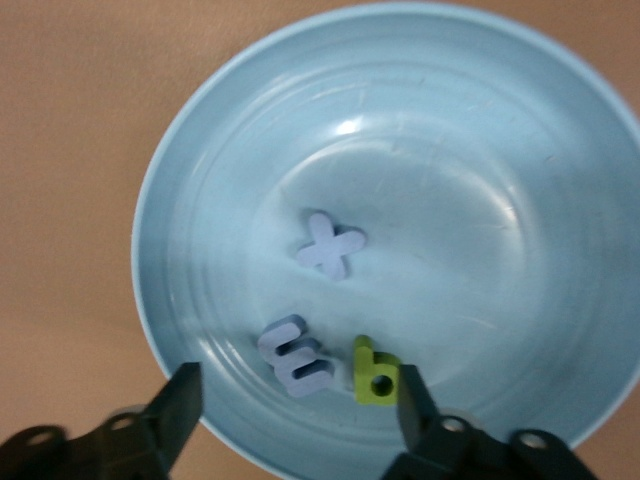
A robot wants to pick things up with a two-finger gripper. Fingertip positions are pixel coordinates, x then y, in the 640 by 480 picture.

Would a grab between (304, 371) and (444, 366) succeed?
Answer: No

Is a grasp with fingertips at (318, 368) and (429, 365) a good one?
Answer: No

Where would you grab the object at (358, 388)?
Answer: [[369, 325], [369, 406]]

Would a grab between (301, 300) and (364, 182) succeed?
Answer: Yes

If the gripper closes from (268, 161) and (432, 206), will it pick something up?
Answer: No

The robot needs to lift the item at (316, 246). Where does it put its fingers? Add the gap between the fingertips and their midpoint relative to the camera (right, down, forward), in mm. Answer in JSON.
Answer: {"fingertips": [[281, 218], [379, 269]], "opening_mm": 47, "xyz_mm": [3, 0, 164]}

